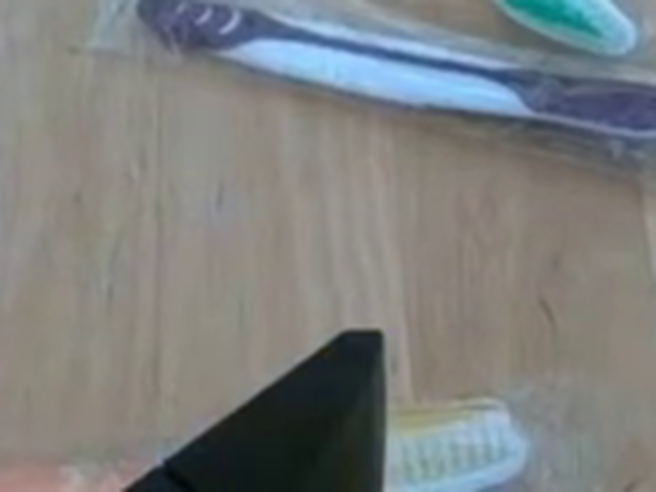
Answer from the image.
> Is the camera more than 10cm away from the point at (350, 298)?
yes
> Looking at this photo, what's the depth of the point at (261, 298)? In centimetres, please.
approximately 20.9cm
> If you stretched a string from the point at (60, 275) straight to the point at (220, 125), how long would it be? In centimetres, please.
approximately 4.2cm
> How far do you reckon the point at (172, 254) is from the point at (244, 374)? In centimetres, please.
approximately 2.7cm
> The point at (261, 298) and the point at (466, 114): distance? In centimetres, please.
approximately 5.3cm
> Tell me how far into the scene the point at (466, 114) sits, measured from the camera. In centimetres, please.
approximately 21.2cm
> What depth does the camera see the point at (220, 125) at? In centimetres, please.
approximately 22.1cm
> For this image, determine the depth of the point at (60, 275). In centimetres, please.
approximately 21.4cm
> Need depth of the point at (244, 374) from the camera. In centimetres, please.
approximately 20.4cm
